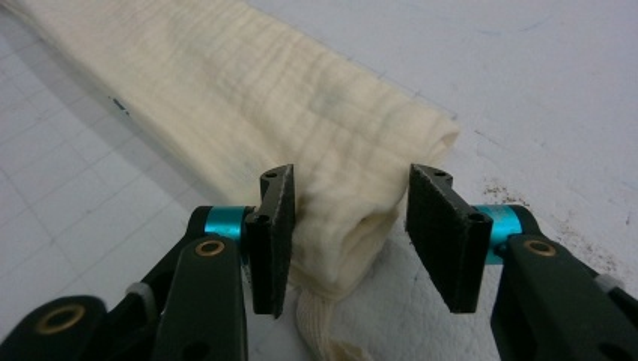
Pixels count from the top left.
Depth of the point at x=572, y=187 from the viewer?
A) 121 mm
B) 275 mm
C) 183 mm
A) 121 mm
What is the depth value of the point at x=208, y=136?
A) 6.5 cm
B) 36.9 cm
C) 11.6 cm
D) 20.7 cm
C) 11.6 cm
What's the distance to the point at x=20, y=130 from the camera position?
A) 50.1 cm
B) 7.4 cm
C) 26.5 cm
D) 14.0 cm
D) 14.0 cm
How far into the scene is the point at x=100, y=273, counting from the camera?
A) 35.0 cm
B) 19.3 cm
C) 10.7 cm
C) 10.7 cm
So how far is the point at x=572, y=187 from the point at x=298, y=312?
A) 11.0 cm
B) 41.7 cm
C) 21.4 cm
A) 11.0 cm
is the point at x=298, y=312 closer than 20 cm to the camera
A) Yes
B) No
A) Yes
